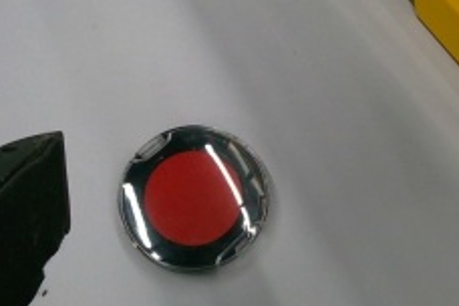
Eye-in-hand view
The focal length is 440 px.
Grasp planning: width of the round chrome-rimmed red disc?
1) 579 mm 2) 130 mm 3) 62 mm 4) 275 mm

3) 62 mm

